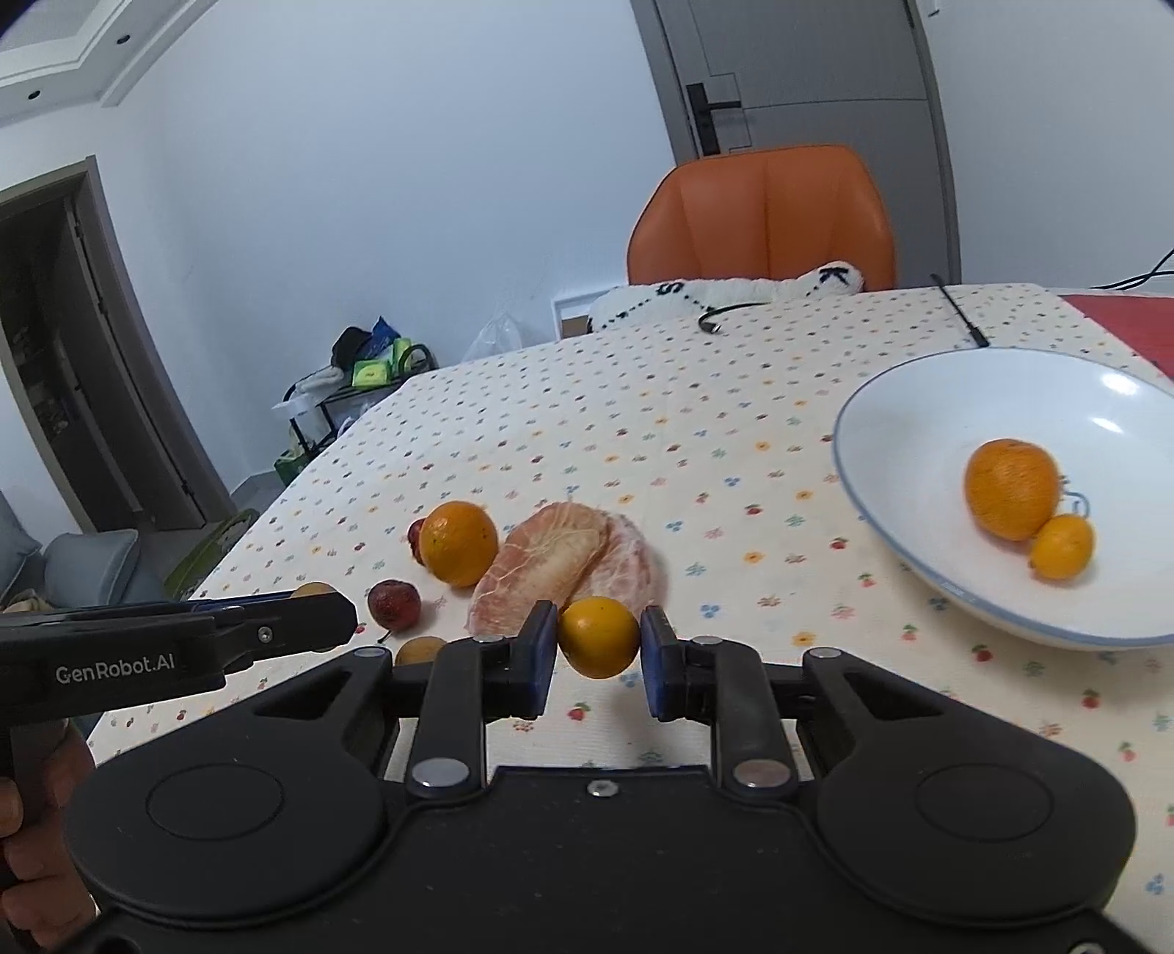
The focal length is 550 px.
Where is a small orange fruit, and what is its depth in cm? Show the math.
Position in the image: (599, 635)
Edge pixels: (599, 596), (599, 679)
Size in pixels = 679 - 596 = 83 px
Physical size ~ 2.0 cm
Distance = focal length * physical size / size in pixels = 550 * 2.0 / 83 = 13.3 cm
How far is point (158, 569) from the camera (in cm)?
208.4
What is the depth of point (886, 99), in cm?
119.3
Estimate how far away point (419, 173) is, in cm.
157.3
